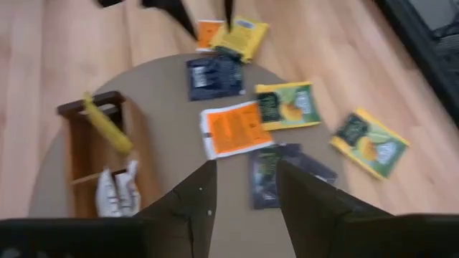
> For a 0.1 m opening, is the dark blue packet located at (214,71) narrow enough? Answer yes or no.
Yes
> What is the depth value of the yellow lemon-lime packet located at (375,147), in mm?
It's 279 mm away.
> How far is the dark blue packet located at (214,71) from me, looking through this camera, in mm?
I'd estimate 322 mm.
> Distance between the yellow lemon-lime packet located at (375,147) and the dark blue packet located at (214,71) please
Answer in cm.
Somewhere around 22.7 cm.
